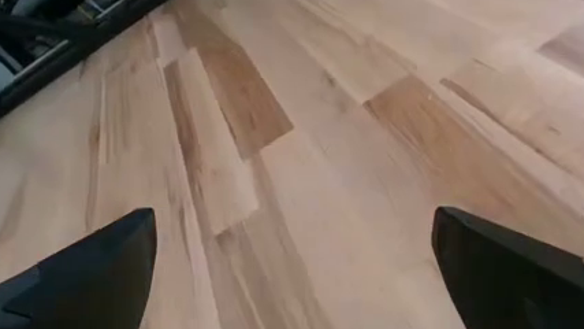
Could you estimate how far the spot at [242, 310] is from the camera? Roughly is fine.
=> ~23 centimetres
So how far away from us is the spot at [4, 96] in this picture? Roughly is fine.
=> ~67 centimetres
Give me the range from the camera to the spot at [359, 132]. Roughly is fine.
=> ~28 centimetres
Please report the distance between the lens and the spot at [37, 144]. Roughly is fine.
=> ~52 centimetres
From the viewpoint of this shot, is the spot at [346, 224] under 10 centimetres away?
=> no
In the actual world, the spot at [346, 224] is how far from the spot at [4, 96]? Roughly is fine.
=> ~66 centimetres
